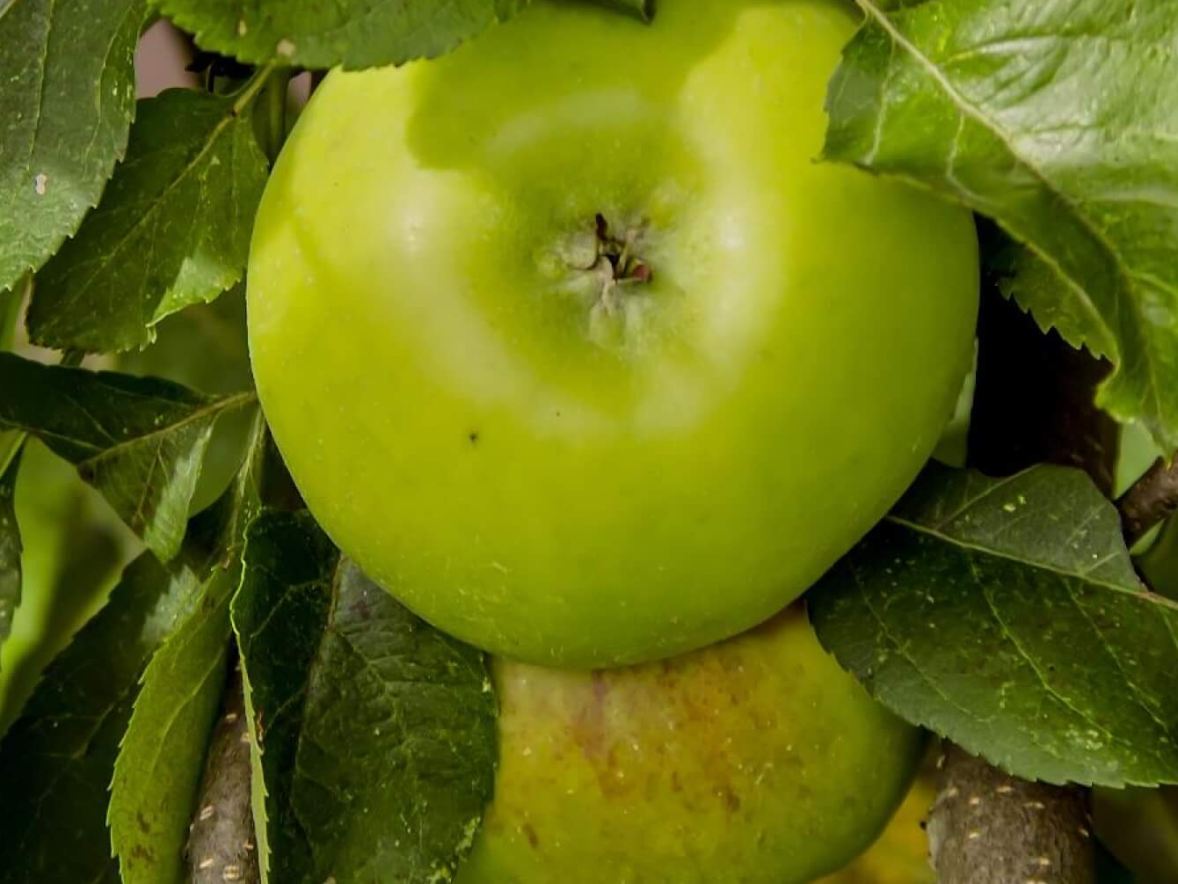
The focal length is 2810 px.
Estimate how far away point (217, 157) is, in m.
0.325
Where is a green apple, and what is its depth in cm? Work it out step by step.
Position in the image: (603, 316)
Endpoints: (289, 463), (906, 184)
Size in pixels = sqrt((906 - 289)^2 + (463 - 184)^2) = 677 px
Physical size: about 6.8 cm
Distance = focal length * physical size / size in pixels = 2810 * 6.8 / 677 = 28.2 cm
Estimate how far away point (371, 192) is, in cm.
28.2
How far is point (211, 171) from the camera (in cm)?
32.5
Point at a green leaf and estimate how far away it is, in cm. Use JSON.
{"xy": [1095, 640], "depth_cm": 31.6}
